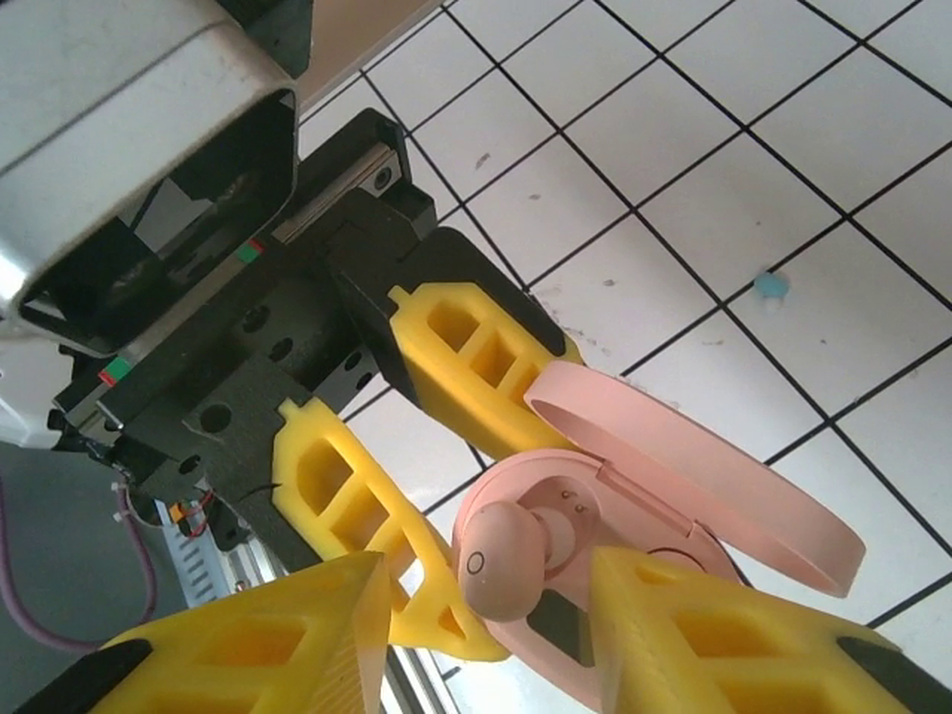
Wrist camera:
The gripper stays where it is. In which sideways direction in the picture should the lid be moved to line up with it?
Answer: left
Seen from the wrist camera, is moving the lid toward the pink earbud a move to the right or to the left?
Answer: left
